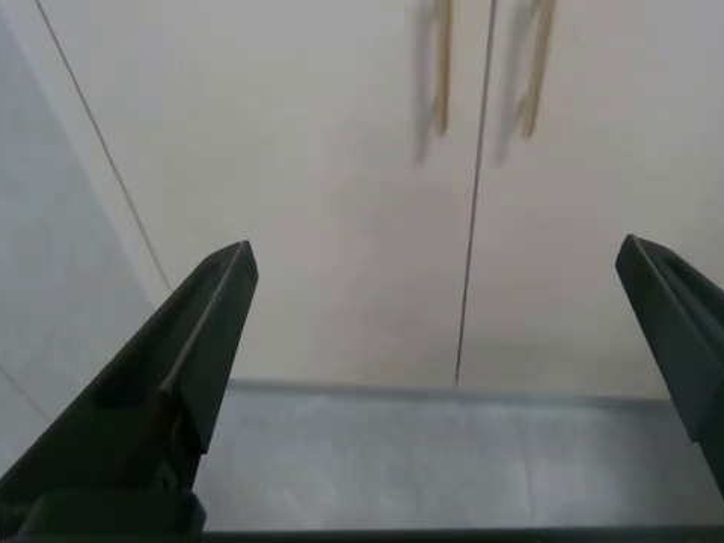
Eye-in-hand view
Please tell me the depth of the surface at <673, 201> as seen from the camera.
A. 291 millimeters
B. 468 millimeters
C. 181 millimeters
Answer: B
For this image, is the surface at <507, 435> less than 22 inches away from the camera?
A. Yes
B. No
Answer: B
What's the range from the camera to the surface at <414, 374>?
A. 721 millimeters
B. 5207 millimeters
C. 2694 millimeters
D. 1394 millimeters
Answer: A
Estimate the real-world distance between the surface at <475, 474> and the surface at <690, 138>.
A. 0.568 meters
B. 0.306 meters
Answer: A
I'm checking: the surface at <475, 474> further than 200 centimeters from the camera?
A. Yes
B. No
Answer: B
